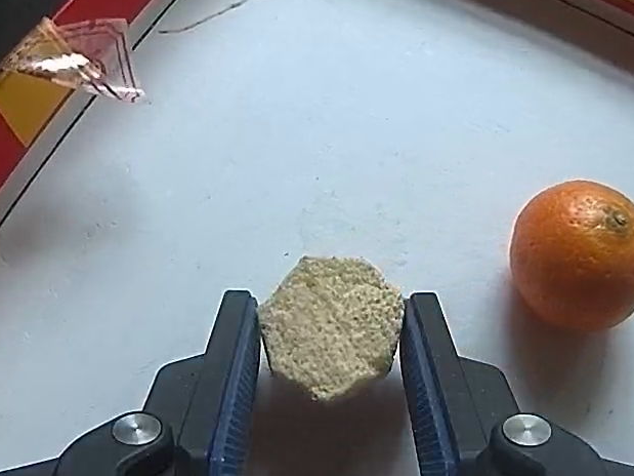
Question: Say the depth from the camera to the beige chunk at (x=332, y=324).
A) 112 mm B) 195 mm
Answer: A

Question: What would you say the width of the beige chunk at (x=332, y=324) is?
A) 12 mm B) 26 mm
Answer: B

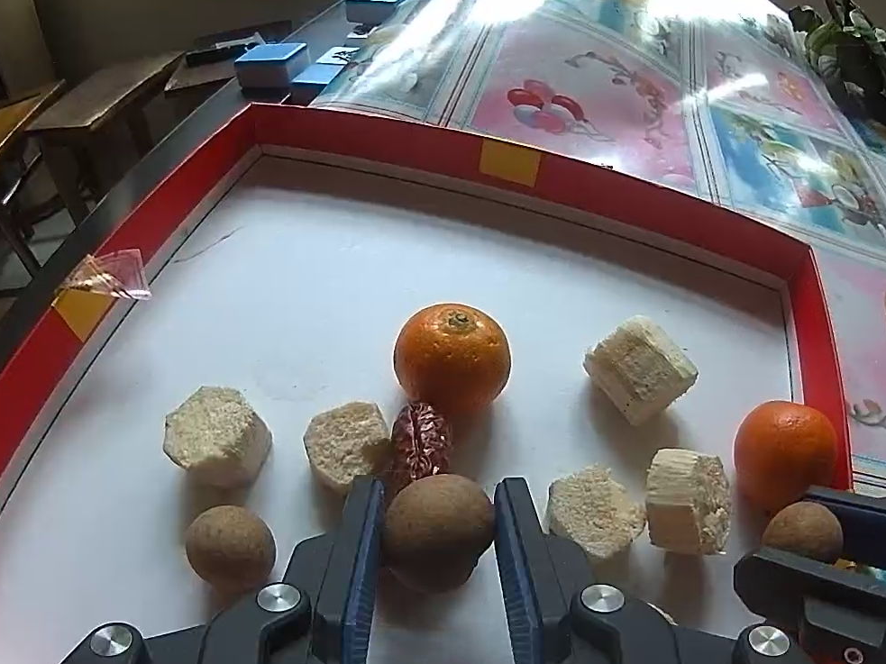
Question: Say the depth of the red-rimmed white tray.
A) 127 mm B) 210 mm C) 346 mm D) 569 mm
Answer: B

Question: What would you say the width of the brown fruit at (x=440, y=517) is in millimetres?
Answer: 21 mm

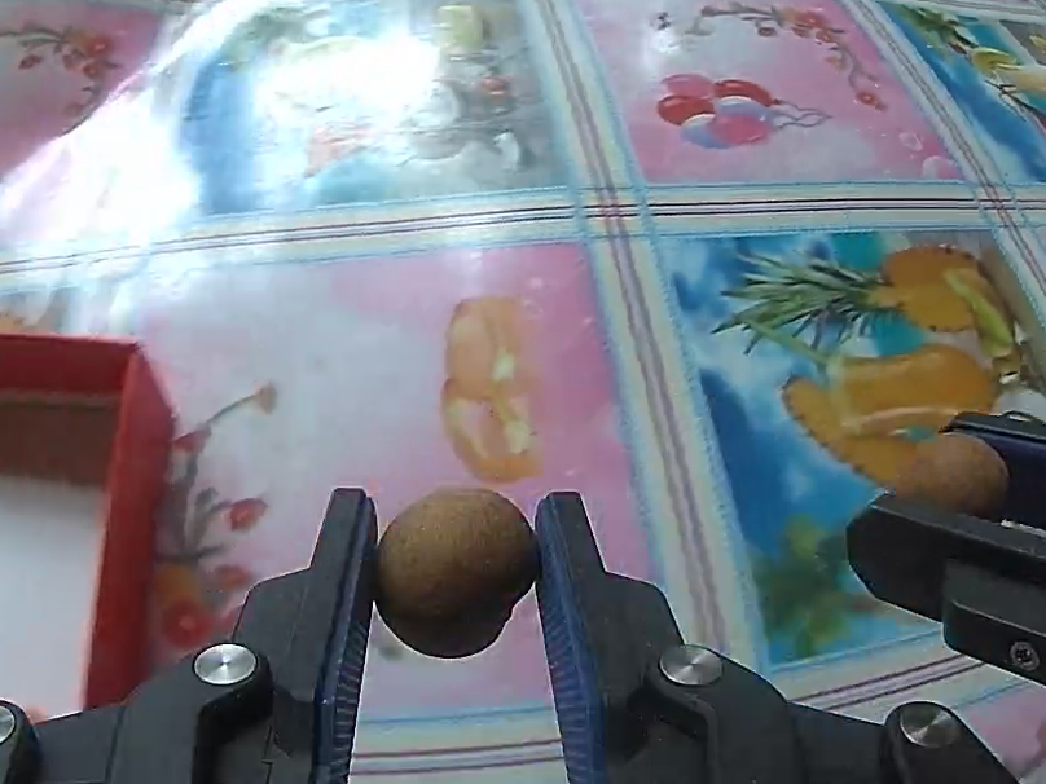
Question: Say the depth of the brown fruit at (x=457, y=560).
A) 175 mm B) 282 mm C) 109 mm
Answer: C

